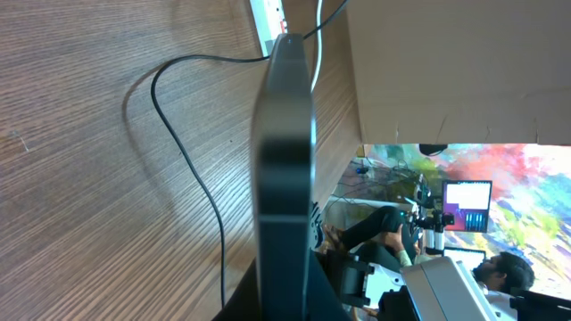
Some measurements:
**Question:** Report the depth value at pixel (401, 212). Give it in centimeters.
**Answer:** 198

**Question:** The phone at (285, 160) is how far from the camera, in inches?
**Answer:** 2

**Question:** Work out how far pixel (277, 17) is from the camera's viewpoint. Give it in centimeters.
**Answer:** 45

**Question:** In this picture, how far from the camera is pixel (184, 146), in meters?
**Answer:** 0.35

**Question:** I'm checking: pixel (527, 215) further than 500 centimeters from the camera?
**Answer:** nope

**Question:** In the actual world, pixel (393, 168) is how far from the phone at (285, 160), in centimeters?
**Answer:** 258

